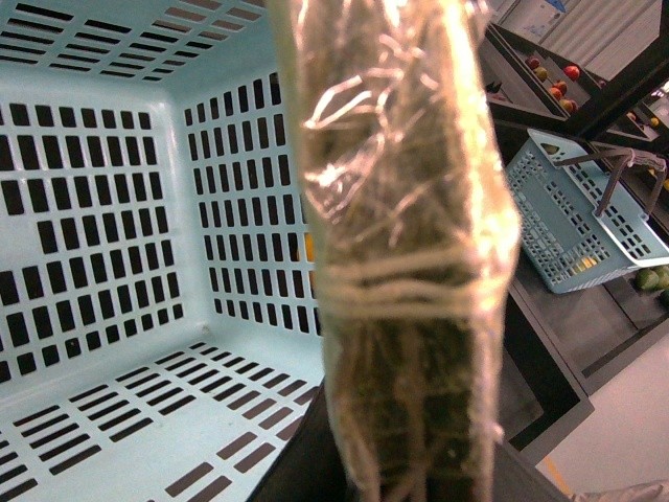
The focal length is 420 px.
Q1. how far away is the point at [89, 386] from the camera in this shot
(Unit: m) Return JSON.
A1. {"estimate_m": 0.289}

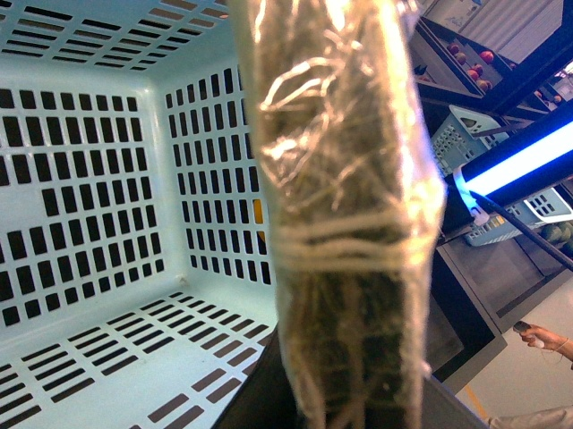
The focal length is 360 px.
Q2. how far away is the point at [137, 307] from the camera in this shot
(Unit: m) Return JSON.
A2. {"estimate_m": 0.312}

